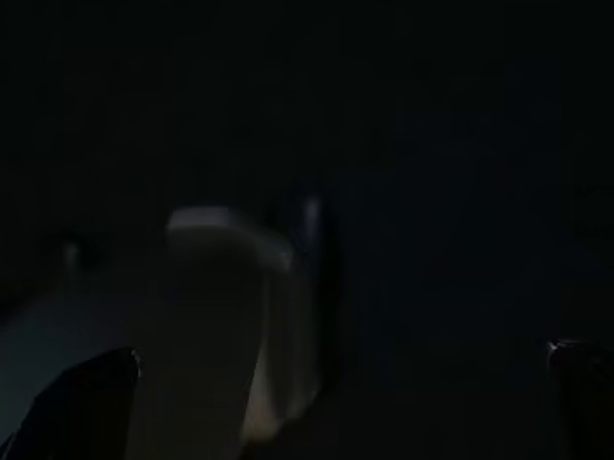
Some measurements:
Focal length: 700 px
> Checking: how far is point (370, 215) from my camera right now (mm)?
621
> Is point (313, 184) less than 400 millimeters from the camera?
no
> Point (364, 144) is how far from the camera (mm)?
624
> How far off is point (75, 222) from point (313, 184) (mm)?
243
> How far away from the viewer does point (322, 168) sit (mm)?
625
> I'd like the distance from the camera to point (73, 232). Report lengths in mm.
681
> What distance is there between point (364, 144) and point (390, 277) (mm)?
120
